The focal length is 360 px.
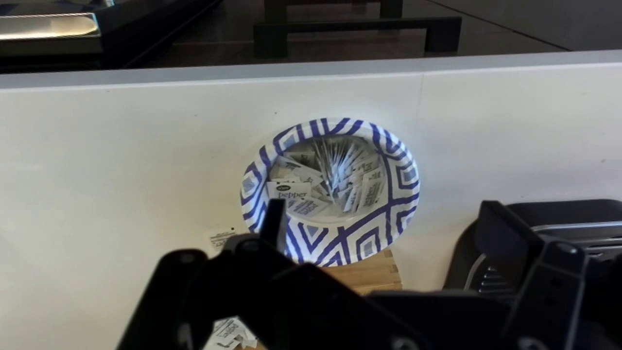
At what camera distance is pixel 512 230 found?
0.132m

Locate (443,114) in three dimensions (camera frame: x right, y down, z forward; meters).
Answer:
(0.110, -0.052, 0.301)

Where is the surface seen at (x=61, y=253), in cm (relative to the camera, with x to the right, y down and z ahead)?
(-25.0, 7.7, 35.4)

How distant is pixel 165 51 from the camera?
0.421 m

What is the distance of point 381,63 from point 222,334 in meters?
0.281

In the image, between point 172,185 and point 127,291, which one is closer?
point 172,185

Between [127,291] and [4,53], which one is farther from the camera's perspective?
[127,291]

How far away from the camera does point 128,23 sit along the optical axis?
1.135 feet

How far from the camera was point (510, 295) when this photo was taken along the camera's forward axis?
1.225 ft

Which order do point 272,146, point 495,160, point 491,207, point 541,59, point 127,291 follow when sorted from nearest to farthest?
point 491,207
point 272,146
point 541,59
point 495,160
point 127,291

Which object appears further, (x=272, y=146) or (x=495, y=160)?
(x=495, y=160)

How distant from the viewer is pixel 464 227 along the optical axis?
1.221 ft

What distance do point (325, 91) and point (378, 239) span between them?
0.470 ft

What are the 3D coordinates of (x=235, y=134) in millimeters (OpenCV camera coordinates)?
(-65, -35, 297)

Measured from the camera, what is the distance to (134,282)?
38.2 cm

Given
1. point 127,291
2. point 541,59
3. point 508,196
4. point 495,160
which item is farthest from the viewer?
point 127,291

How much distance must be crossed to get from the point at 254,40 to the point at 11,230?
0.974 feet

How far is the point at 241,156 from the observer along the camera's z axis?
0.309 meters

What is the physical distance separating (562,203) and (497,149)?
4.04 inches

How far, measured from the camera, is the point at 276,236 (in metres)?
0.126

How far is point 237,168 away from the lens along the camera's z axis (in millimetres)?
314

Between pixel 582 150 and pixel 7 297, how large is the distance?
23.55 inches

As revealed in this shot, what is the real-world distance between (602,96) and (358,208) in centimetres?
22.7
